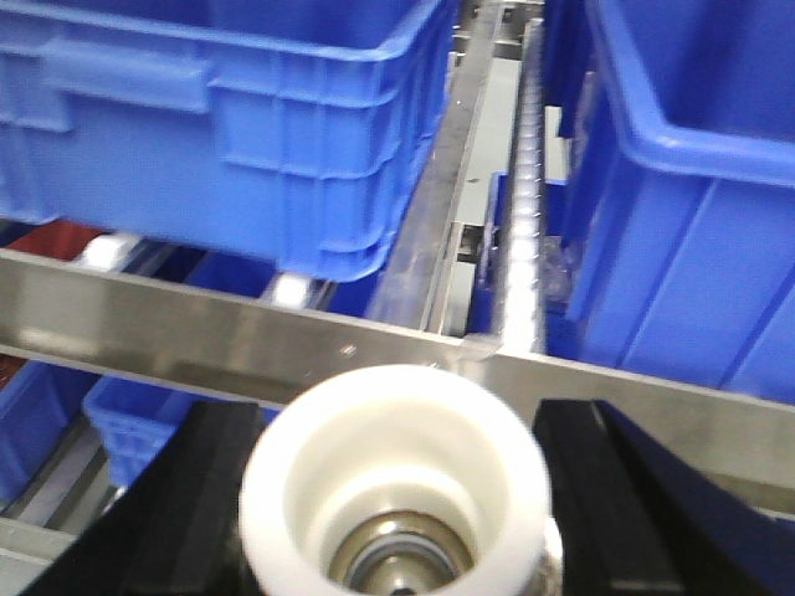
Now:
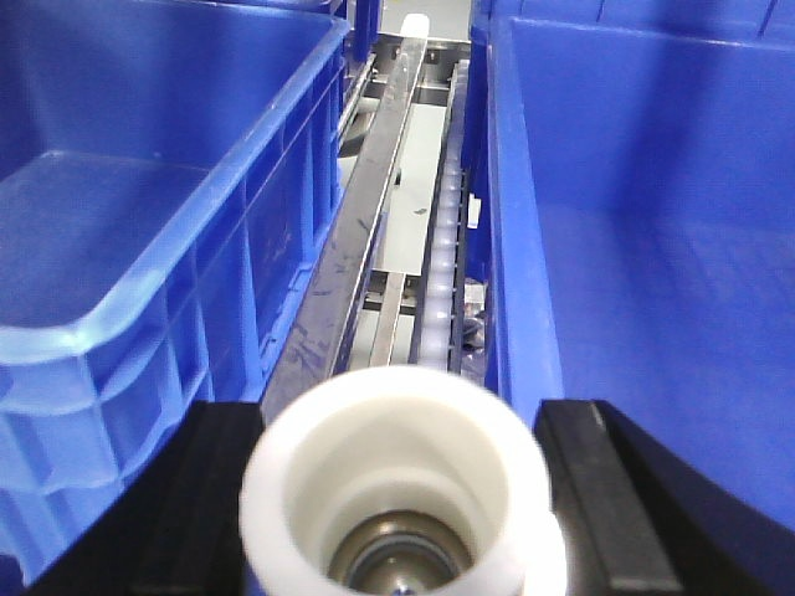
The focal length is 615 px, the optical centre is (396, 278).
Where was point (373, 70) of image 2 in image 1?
[460, 27]
